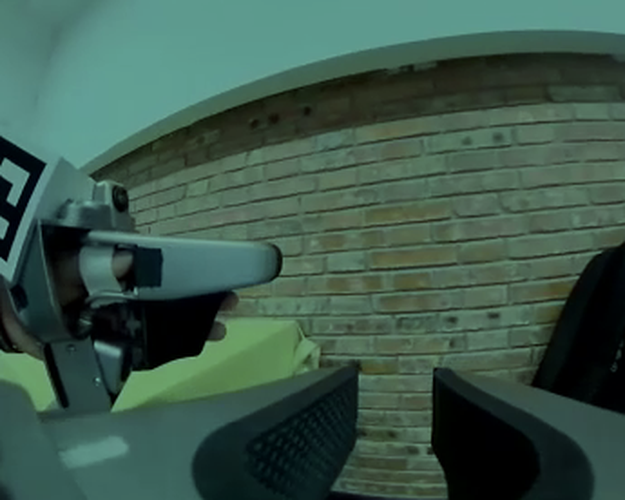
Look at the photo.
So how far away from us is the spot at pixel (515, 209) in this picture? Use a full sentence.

From the viewpoint of this photo, the spot at pixel (515, 209) is 53.5 cm away.

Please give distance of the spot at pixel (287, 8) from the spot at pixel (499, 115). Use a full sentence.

Measured in 3D, the distance from the spot at pixel (287, 8) to the spot at pixel (499, 115) is 68.5 cm.

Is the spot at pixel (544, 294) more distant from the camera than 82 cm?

No.

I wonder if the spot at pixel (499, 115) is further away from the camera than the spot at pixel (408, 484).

No.

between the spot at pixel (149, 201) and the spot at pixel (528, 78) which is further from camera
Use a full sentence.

Depth comparison of the spot at pixel (149, 201) and the spot at pixel (528, 78): the farther is the spot at pixel (149, 201).

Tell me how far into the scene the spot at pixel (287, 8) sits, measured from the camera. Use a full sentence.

The camera sees the spot at pixel (287, 8) at a depth of 66.5 cm.

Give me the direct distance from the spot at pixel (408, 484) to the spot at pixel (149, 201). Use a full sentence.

The distance of the spot at pixel (408, 484) from the spot at pixel (149, 201) is about 139.7 cm.

